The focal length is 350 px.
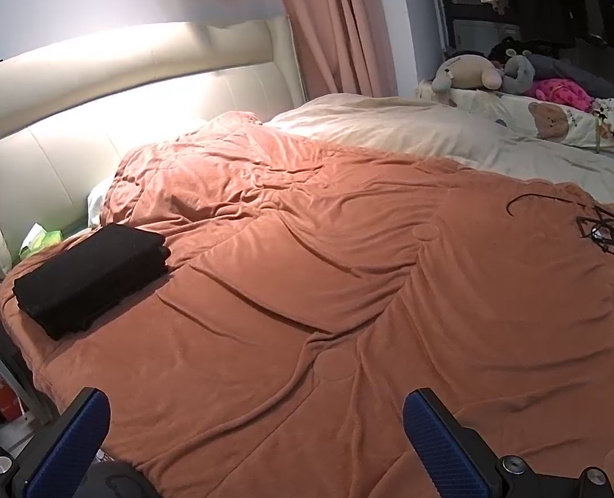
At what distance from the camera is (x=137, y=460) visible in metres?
0.240

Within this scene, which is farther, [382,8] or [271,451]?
[382,8]

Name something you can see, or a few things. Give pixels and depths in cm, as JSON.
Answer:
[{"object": "pants", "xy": [90, 279], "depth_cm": 41.8}, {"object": "green tissue pack", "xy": [41, 242], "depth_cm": 64.5}]

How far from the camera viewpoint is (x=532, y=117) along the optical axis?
3.289ft

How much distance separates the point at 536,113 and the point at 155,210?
120.9 centimetres

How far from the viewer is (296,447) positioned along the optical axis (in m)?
0.251

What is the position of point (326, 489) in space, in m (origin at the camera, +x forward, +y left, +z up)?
(0.216, -0.020, -0.170)

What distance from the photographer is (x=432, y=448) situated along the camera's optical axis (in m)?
0.089

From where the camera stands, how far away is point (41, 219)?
0.714 metres

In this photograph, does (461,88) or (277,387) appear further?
(461,88)

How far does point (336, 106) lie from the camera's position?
1125 mm

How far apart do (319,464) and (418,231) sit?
0.374 m

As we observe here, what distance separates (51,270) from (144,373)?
27.6 centimetres

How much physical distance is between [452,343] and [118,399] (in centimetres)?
33.9

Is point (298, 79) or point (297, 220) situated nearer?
point (297, 220)

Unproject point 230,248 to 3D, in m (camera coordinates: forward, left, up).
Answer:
(0.550, 0.118, 0.002)

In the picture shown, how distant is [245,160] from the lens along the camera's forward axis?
2.606 ft

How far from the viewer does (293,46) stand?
128.9 cm
